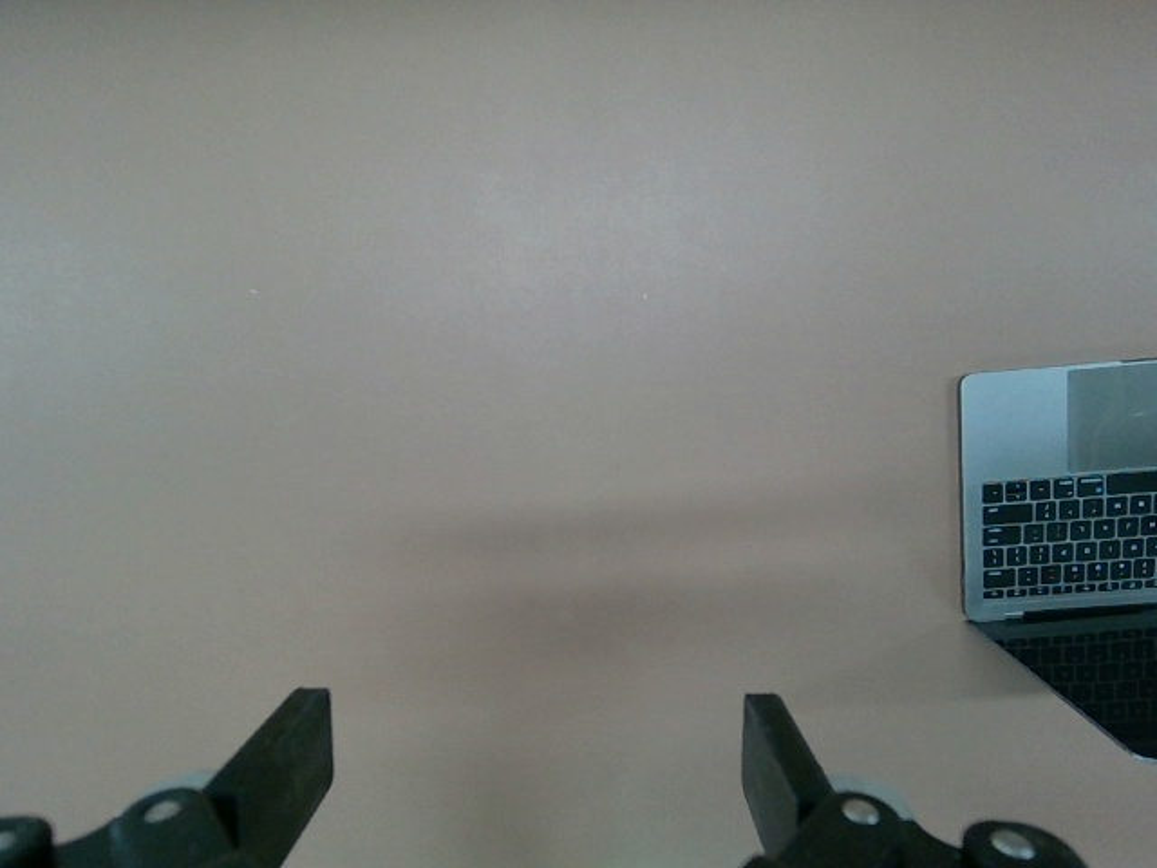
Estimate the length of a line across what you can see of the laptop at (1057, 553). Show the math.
True span ≈ 25.2 cm
Endpoints: (1057, 367), (1057, 691)
Span in pixels = 691 - 367 = 324 px
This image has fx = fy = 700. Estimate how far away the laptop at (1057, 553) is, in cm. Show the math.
Distance from the camera = focal length · true span / span in pixels = 700 · 25.2 / 324 = 54.4 cm
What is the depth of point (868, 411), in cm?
57.3
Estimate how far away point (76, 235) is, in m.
0.583
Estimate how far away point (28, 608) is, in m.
0.628
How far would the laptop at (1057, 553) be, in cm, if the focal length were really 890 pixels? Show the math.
Distance from the camera = focal length · true span / span in pixels = 890 · 25.2 / 324 = 69.2 cm
